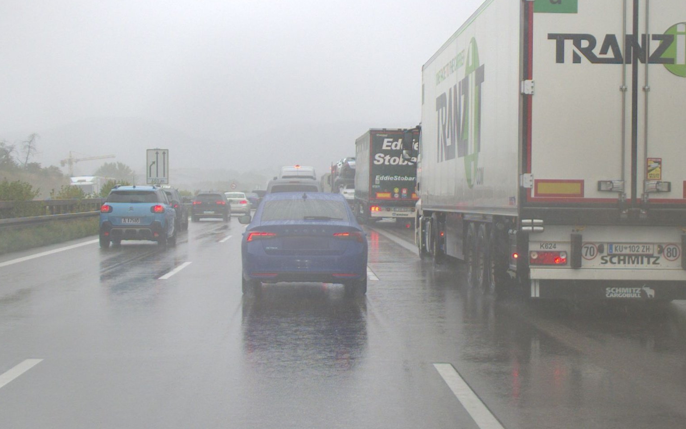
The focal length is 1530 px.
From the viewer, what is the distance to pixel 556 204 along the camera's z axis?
16997 millimetres

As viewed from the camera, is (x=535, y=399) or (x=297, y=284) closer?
(x=535, y=399)

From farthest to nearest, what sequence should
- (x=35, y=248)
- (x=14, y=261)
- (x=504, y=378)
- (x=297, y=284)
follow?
(x=35, y=248) > (x=14, y=261) > (x=297, y=284) > (x=504, y=378)

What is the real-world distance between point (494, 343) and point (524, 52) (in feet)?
10.5

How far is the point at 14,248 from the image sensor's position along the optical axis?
34624mm

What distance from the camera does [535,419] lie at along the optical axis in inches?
665

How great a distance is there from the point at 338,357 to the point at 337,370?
174mm

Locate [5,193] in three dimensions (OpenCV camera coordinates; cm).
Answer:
(-821, -50, 3697)

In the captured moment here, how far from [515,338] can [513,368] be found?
1.07 ft

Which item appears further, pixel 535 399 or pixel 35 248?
pixel 35 248

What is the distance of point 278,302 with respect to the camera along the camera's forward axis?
2037 cm

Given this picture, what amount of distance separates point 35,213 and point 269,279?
66.2ft

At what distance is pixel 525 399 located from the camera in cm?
1685

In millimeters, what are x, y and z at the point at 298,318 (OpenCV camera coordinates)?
(-592, 1365, 20251)

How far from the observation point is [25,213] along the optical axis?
39068mm

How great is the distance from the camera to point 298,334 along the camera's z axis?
20.2 meters

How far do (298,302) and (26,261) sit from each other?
1240cm

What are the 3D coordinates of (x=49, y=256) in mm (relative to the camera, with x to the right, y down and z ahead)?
(-6400, 900, 33151)

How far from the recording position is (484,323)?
17021mm

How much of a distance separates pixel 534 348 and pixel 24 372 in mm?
6581

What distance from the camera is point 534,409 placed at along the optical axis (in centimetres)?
1699

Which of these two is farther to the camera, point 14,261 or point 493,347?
point 14,261

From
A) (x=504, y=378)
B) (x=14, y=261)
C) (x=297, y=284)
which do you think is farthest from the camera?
(x=14, y=261)
